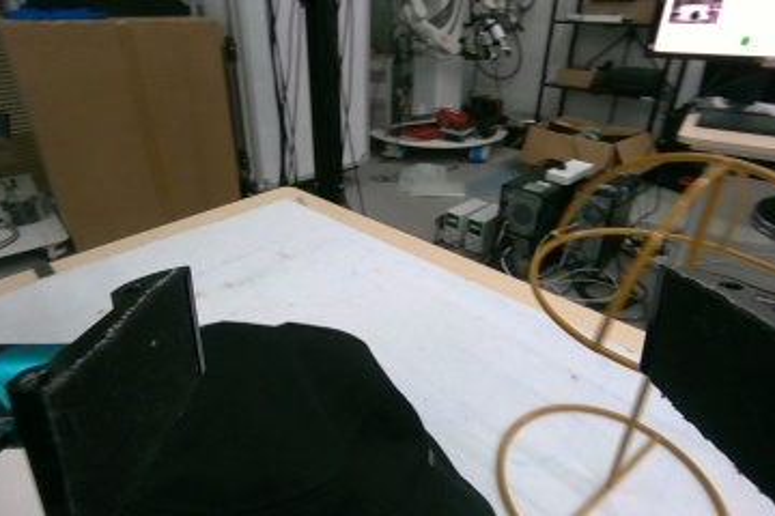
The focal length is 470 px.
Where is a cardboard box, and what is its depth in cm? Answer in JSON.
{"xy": [117, 78], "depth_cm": 173.1}
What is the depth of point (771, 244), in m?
2.031
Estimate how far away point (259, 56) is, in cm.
197.7
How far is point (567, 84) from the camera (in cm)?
302.1
